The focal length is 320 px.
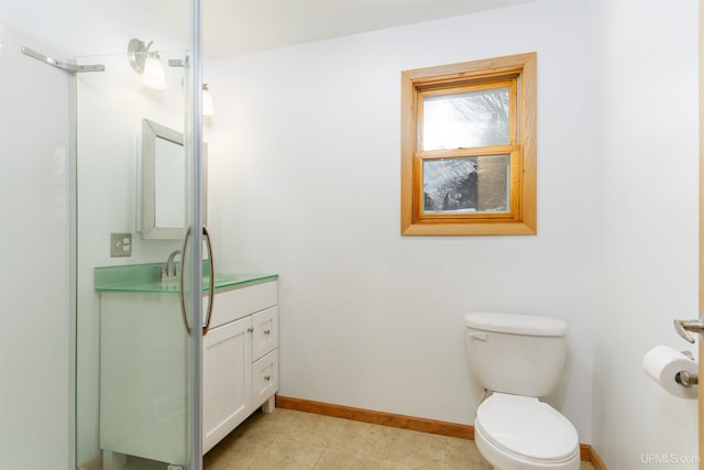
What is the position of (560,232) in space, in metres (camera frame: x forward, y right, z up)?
(1.66, 1.08, 0.01)

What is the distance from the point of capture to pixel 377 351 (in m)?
1.95

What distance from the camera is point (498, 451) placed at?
1147 mm

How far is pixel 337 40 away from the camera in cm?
204

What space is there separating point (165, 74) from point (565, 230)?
195 cm

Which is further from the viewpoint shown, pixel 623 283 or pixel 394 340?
pixel 394 340

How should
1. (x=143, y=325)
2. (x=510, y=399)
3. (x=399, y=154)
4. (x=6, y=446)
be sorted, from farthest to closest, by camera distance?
(x=399, y=154) > (x=510, y=399) > (x=143, y=325) > (x=6, y=446)

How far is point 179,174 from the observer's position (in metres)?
1.22

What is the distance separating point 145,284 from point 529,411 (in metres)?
1.65

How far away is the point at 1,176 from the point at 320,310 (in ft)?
5.08

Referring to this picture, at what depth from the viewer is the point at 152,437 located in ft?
4.07

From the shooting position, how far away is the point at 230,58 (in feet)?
7.39

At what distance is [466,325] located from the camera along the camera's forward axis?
1.64 meters

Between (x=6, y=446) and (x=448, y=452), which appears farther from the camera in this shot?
(x=448, y=452)

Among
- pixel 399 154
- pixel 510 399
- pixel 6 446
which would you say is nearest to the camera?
pixel 6 446

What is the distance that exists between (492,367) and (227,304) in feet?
4.45

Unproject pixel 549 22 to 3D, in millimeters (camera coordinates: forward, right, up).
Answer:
(1676, 1032, 1109)

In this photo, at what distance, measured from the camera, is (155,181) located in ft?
4.16

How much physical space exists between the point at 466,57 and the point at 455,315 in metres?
1.45

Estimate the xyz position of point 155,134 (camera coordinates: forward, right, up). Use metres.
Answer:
(1.22, -0.75, 0.38)

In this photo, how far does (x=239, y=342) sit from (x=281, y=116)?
1441 mm

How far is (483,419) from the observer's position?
1.30m
